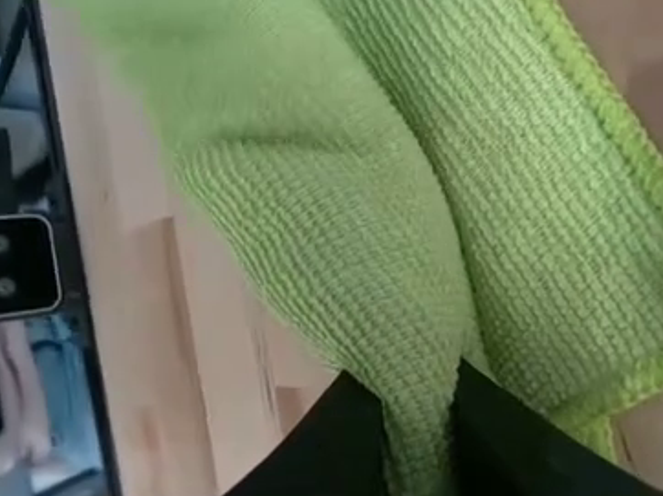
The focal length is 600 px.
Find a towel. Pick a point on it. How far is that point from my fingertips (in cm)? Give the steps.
Where the fingertips would meet: at (403, 381), depth ~ 10.9 cm
Towel: at (420, 165), depth ~ 10.6 cm
Forward = object depth - fingertip depth = 10.6 - 10.9 = -0.3 cm
Right of the fingertips ~ 0.3 cm
Down from the fingertips ~ -3.9 cm
Total distance = sqrt(forward**2 + right**2 + down**2) = sqrt((-0.3)**2 + 0.3**2 + (-3.9)**2) = 3.9 cm
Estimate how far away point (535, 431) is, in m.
0.074
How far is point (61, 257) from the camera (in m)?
0.265
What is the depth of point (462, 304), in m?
0.101
